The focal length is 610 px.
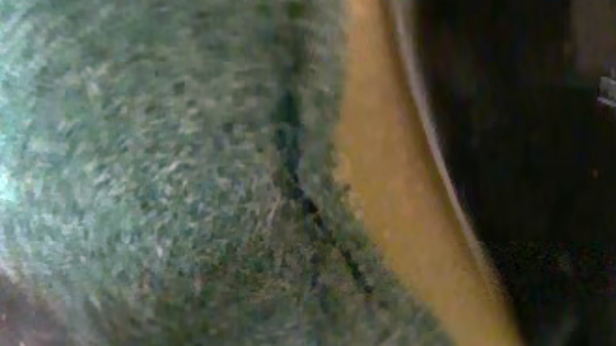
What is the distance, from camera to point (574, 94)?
0.08m

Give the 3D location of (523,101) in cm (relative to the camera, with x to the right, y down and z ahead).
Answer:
(2.9, -1.0, 7.9)

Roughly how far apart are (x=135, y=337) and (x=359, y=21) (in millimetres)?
54

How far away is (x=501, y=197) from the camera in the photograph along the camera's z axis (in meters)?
0.08

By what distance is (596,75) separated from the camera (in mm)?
76

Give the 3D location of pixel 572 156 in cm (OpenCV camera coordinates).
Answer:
(3.6, -0.2, 8.0)

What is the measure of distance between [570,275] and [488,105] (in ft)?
0.10

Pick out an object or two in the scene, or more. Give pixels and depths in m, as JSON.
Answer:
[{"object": "sponge", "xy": [142, 141], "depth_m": 0.084}]

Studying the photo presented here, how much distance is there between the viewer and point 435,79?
8.0cm

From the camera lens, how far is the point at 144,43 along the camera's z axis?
8.1 cm

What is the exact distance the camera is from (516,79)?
7.8cm

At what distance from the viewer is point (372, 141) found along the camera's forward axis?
0.08 m

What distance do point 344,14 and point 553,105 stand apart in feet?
0.10

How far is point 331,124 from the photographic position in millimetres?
81
